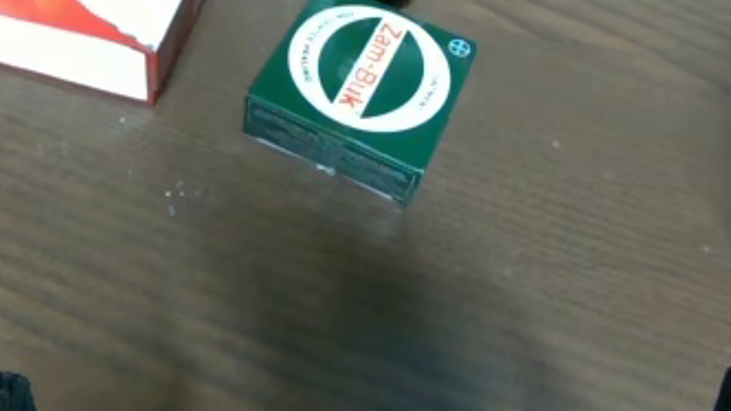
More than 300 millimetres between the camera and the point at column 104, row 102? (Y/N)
N
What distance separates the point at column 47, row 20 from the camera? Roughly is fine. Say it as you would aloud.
two hundred twenty-one millimetres
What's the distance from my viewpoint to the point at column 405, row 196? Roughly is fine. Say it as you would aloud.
two hundred thirty-eight millimetres
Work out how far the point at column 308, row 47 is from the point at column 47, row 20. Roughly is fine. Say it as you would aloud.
eighty-four millimetres
